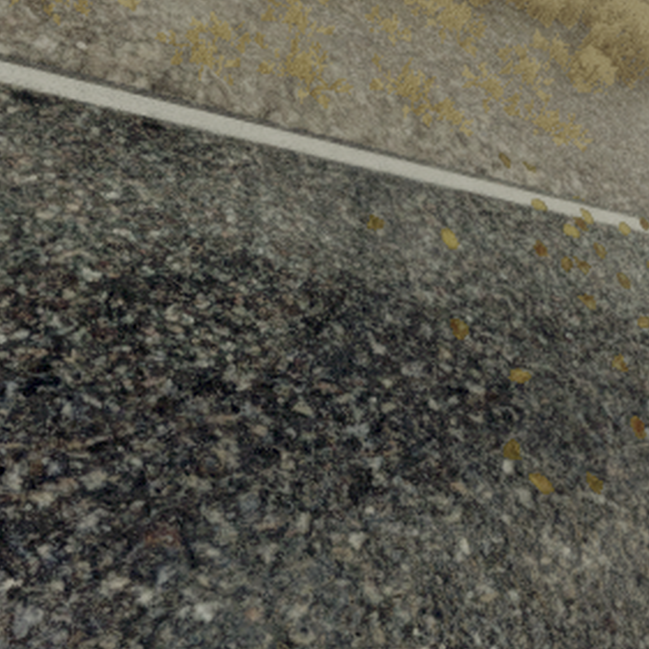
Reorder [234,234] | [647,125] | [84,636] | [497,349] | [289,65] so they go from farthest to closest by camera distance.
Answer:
[647,125], [289,65], [497,349], [234,234], [84,636]

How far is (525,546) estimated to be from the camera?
11.9 feet

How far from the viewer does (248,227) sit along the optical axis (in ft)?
13.3

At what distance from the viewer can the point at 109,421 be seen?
322 cm

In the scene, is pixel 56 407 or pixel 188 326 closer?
pixel 56 407

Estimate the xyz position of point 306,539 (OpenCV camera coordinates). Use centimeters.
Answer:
(-4, 88, 324)

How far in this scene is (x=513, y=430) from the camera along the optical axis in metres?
3.98

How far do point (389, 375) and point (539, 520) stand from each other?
107cm

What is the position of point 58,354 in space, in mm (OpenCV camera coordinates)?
(-1017, 100, 3295)

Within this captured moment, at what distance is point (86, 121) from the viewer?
4047 millimetres

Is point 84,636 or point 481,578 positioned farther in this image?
point 481,578

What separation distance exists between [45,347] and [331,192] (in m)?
1.86

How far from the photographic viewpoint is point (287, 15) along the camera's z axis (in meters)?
5.40

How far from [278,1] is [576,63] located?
9.80ft

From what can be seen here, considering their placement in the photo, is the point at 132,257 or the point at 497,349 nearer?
the point at 132,257

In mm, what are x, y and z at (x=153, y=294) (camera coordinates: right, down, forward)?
(-734, -155, 3613)

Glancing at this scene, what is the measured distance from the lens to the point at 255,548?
3152 mm

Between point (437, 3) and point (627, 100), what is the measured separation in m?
2.36

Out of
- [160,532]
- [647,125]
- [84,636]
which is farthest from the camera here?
[647,125]

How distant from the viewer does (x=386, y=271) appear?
4273 millimetres

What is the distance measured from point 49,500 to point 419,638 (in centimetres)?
154

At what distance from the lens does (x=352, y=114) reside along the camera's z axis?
17.0ft

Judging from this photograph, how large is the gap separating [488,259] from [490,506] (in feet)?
5.58
